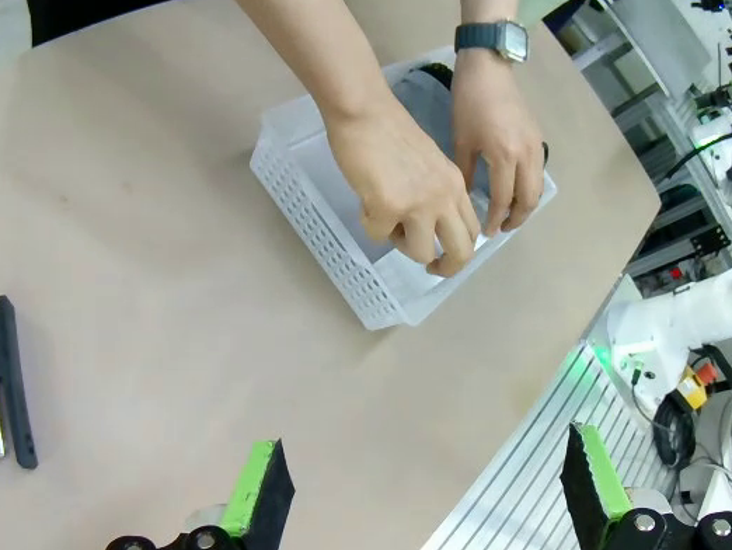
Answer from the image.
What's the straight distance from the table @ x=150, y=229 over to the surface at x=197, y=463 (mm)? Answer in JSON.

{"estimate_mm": 191}

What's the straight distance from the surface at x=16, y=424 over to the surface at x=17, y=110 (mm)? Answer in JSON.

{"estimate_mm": 268}

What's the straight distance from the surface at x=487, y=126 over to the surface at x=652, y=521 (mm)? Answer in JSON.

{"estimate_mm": 381}

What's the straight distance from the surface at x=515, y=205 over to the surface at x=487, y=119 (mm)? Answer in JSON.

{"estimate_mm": 82}

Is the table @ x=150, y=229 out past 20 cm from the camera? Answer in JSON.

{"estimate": true}

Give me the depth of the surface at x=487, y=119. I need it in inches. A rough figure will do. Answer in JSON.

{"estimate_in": 17}

